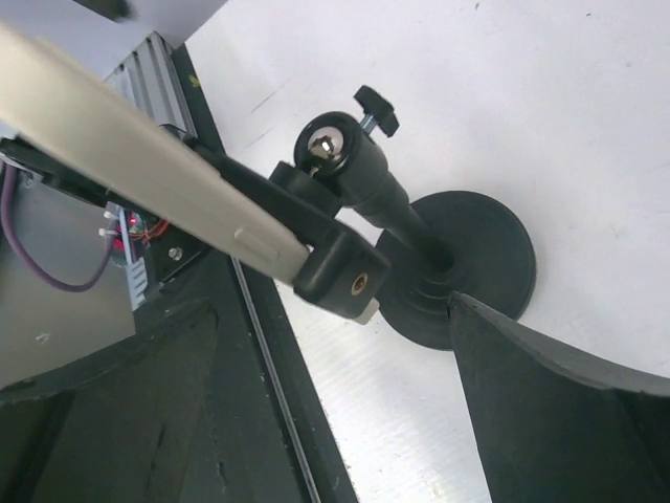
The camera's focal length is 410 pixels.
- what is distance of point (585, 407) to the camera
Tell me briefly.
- Roughly 68 mm.
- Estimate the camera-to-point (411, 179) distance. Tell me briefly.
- Somewhere near 323 mm.
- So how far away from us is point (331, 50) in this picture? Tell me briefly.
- Estimated at 413 mm.
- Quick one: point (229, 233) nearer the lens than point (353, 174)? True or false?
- True.
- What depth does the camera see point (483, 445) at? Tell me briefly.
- It's about 116 mm away.
